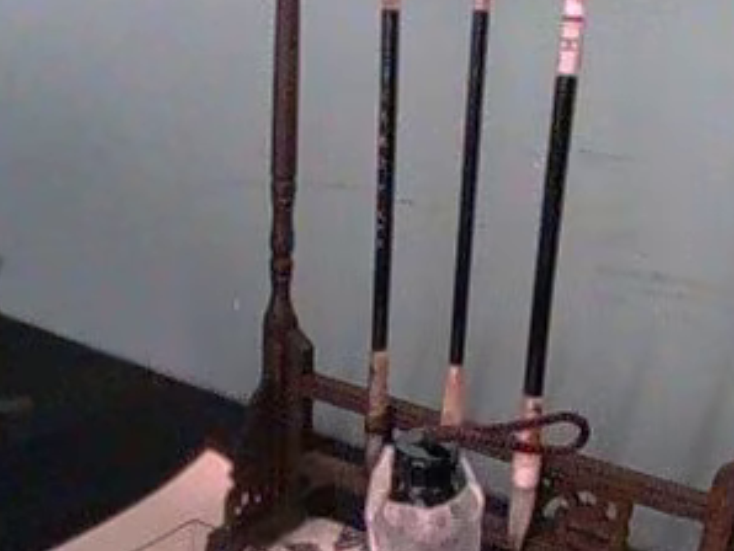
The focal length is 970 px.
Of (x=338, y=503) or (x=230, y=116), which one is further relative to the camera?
(x=230, y=116)

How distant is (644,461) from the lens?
54.6 cm

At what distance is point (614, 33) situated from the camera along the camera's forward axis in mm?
504

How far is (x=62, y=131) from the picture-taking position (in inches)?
31.75

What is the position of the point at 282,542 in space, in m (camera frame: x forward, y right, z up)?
(0.547, -0.049, -0.155)

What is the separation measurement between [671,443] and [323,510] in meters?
0.207

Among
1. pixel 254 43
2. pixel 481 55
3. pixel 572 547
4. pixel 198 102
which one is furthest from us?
pixel 198 102

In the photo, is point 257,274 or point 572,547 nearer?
point 572,547

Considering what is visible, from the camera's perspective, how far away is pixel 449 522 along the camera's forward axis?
0.110 m

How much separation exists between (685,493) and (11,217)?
0.679 m

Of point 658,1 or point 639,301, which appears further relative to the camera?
point 639,301

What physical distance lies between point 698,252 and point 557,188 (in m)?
0.140

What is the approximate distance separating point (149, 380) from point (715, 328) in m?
0.453

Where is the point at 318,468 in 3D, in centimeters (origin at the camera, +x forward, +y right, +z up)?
(51.8, -2.6, -10.5)

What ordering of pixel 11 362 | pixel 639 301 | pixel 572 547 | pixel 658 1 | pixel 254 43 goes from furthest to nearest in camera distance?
1. pixel 11 362
2. pixel 254 43
3. pixel 639 301
4. pixel 658 1
5. pixel 572 547

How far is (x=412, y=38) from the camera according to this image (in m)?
0.580

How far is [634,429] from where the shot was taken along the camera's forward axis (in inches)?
21.46

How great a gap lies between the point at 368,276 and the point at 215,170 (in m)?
0.148

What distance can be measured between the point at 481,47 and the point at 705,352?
0.703ft

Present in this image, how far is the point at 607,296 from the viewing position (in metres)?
0.538

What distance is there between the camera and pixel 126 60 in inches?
29.08

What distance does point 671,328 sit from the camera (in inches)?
20.42

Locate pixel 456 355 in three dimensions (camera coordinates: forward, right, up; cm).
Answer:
(44.3, 4.1, -3.7)
